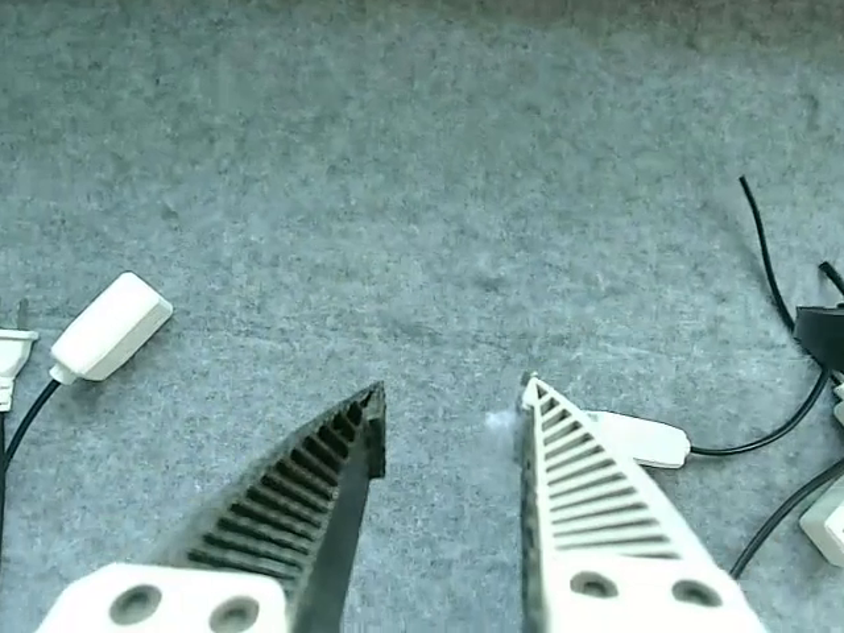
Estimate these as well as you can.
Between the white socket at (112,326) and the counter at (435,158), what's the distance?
181 millimeters
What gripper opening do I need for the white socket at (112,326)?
28 millimeters
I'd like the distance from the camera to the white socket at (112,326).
259 millimeters
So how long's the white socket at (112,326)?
49 millimeters
